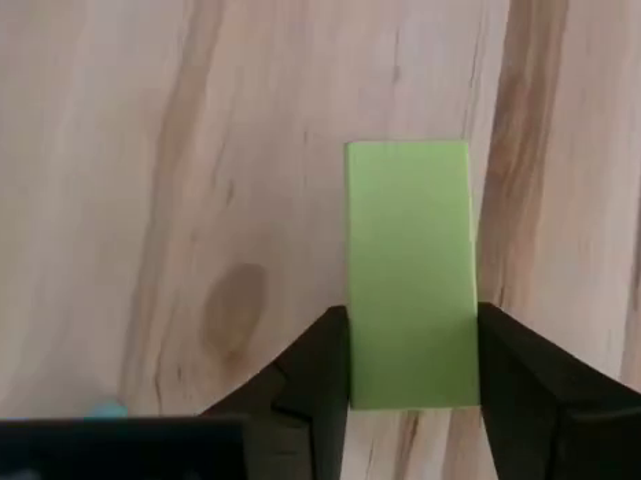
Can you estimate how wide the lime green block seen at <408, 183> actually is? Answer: ~2.7 cm
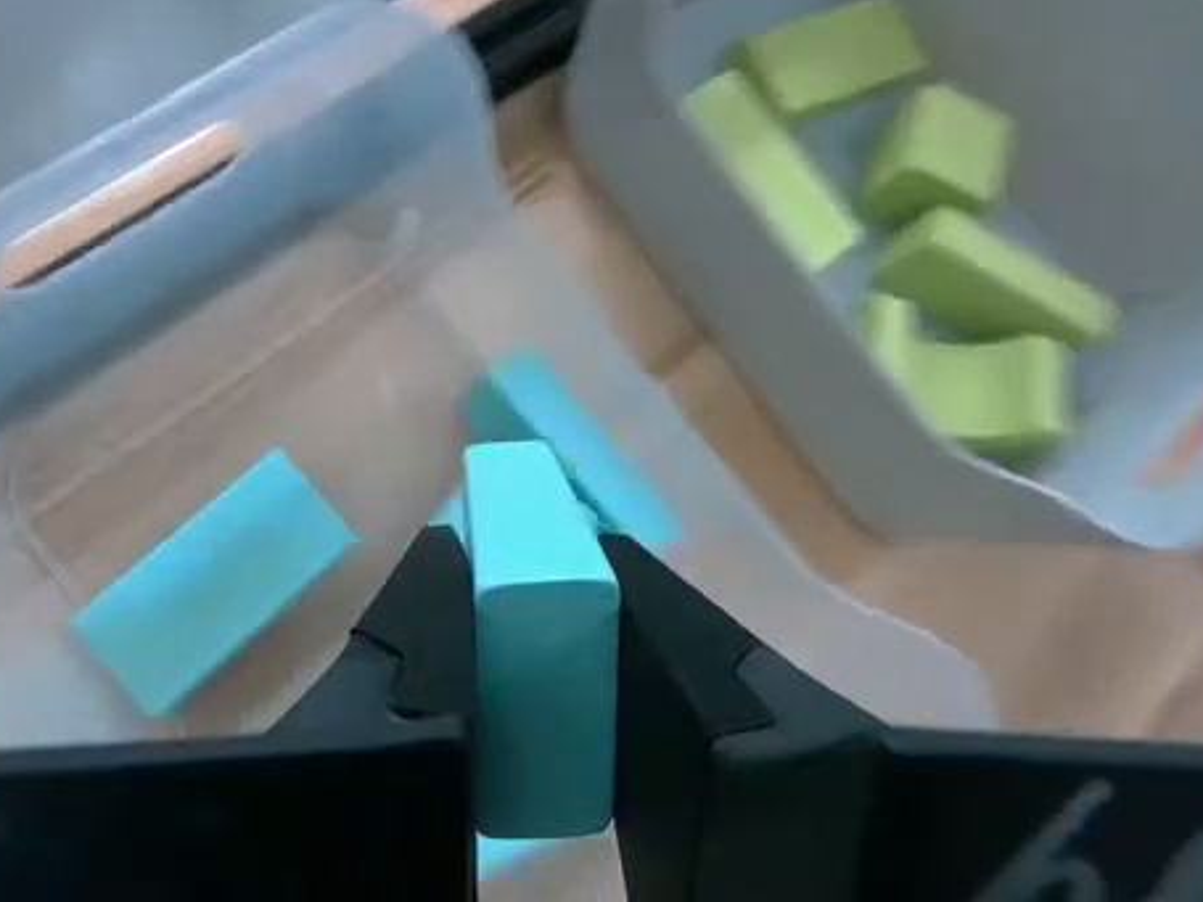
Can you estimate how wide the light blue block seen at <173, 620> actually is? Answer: ~3.0 cm
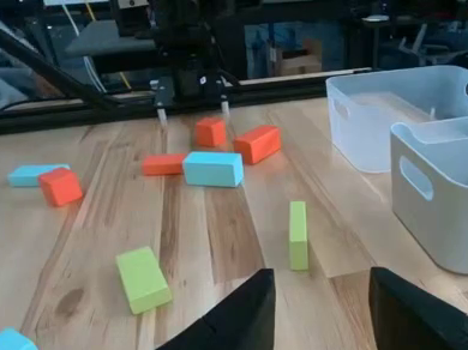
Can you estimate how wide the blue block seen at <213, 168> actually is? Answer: ~3.7 cm
